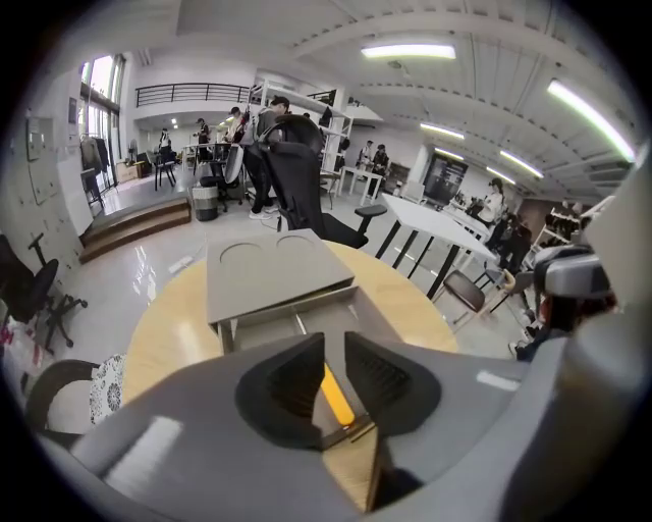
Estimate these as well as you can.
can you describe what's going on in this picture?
a gripper reaches towards a tool with a yellow-orange handle by an open box on a round table, in a big bright workspace with people in the background.

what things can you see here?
there's a gripper, a grey box, a tool with a yellow-orange handle, a round table, a white table, several chairs, a bin, some steps, ceiling lights and a few people.

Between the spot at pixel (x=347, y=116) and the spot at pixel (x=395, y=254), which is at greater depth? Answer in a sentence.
It's the spot at pixel (x=347, y=116).

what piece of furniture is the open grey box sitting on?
a round wooden table

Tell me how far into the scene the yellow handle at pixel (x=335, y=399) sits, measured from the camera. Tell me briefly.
Close to 14.3 centimetres.

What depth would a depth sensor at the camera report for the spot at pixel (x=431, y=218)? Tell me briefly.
Around 91.6 centimetres.

